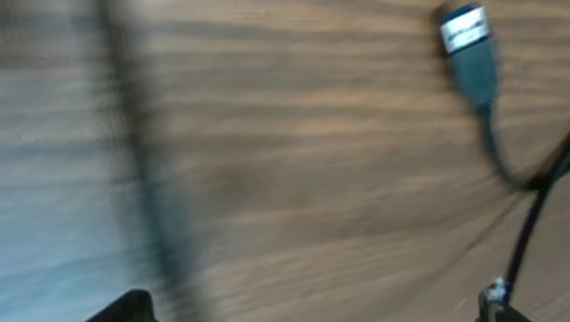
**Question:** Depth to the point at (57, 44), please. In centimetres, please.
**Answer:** about 12.2 cm

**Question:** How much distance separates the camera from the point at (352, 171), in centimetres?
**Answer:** about 18.3 cm

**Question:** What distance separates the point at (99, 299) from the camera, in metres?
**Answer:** about 0.152 m

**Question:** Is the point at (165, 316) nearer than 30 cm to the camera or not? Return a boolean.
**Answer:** true

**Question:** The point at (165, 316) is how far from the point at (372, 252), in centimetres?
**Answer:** about 7.9 cm

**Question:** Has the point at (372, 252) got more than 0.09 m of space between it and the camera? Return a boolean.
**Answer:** true

